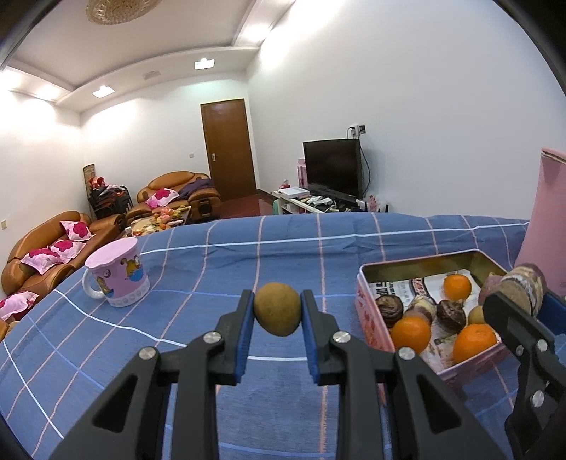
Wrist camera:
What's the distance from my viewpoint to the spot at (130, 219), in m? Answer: 2.743
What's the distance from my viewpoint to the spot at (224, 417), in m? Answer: 0.127
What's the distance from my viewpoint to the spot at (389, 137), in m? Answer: 1.189
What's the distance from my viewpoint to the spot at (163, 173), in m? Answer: 3.616
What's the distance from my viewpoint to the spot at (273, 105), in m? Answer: 2.750
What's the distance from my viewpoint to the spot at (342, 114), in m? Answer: 1.540
